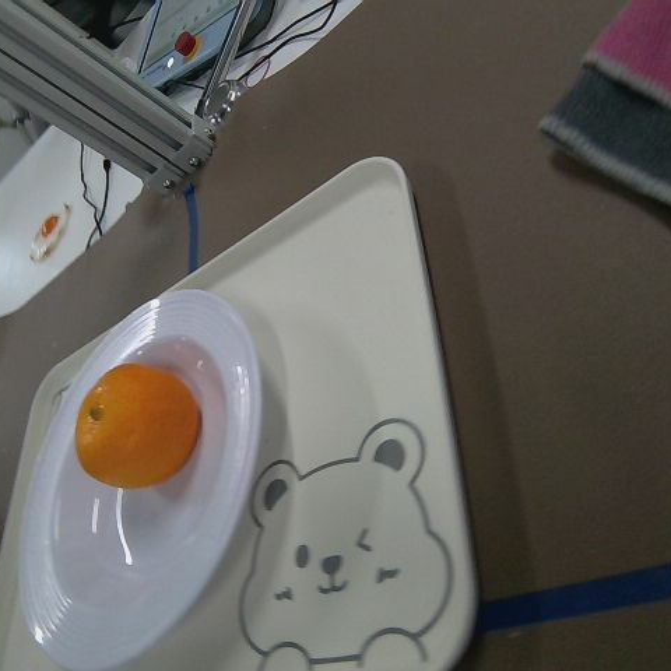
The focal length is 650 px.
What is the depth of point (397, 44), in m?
0.393
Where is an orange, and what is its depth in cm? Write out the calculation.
Location: (139, 415)
Edges: (121, 486), (153, 368)
Size in pixels = sqrt((153 - 121)^2 + (486 - 368)^2) = 122 px
Actual size: about 6.4 cm
Depth = focal length * actual size / size in pixels = 650 * 6.4 / 122 = 34.1 cm
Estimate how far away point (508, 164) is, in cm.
29.9
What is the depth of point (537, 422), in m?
0.237
